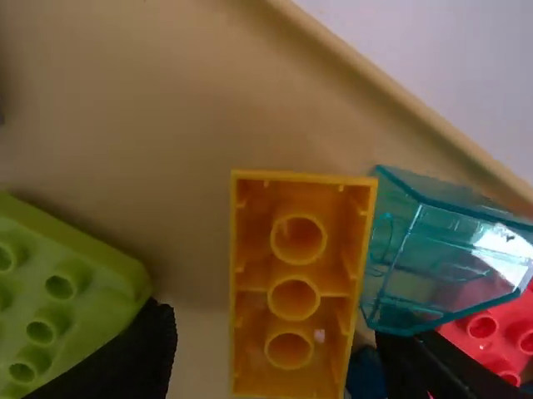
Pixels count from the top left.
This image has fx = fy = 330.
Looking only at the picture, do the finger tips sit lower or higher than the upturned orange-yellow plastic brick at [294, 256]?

lower

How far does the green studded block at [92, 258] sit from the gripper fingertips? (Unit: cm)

5.3 cm

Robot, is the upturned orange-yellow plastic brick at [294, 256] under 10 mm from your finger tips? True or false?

false

